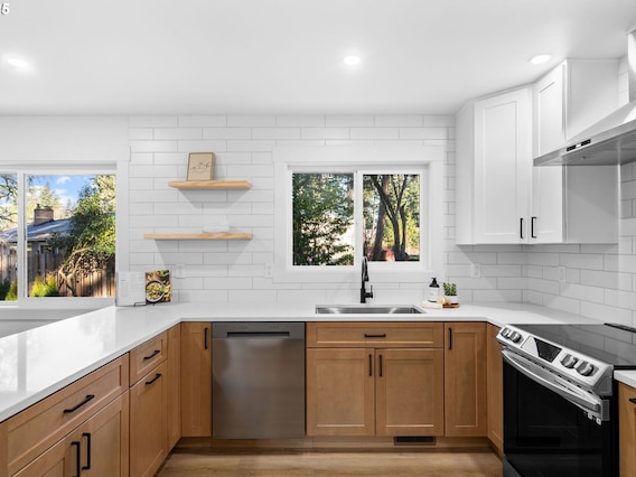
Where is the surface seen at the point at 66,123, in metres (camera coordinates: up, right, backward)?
(0.89, -1.95, -3.36)

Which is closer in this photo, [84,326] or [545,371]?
[545,371]

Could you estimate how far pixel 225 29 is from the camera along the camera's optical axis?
6.80 ft

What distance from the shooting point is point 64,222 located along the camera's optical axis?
11.5 feet

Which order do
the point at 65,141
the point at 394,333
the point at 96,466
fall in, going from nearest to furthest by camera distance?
the point at 96,466 → the point at 394,333 → the point at 65,141

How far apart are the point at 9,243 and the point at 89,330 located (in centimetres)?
188

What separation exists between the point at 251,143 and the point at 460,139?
62.9 inches

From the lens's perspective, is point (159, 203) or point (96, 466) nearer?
point (96, 466)

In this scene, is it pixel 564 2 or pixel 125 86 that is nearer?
pixel 564 2

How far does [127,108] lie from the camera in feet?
10.5

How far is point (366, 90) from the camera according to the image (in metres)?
2.87

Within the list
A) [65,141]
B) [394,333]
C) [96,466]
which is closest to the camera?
[96,466]

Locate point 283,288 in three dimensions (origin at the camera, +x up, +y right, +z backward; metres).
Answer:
(-0.39, -0.27, -3.39)

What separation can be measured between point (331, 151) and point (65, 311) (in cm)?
244

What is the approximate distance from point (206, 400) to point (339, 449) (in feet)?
3.03

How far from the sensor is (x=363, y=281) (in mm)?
3255

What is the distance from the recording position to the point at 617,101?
2.43m

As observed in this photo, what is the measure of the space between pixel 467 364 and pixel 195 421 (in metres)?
1.77

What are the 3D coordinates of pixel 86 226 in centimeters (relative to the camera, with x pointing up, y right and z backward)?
(10, -188, -351)

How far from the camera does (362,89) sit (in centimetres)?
285

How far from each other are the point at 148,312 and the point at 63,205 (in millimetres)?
1368

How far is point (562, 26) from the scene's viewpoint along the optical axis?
6.75ft

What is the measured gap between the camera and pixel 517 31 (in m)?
2.11
